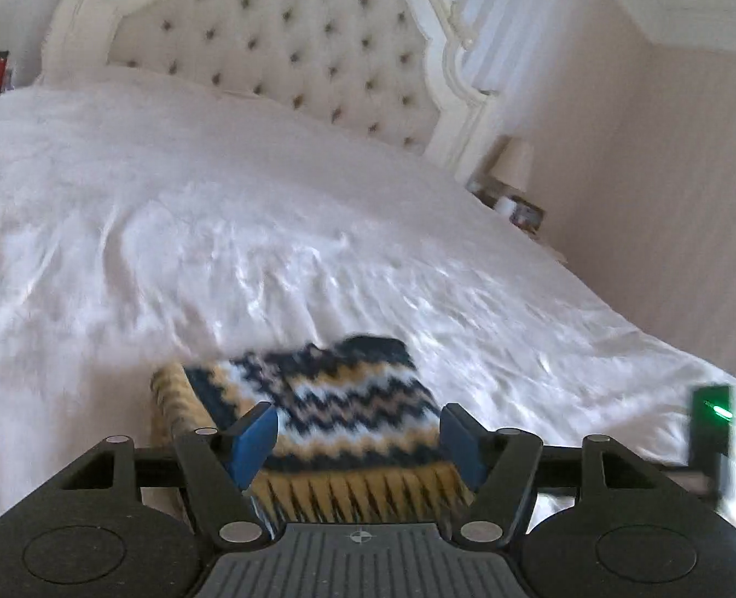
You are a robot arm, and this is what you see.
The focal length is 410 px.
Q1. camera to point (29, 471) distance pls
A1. about 12.3 centimetres

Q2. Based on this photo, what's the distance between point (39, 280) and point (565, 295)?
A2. about 83.0 centimetres

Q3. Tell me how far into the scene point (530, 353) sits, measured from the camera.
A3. about 45.6 centimetres

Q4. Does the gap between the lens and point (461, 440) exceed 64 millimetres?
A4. yep

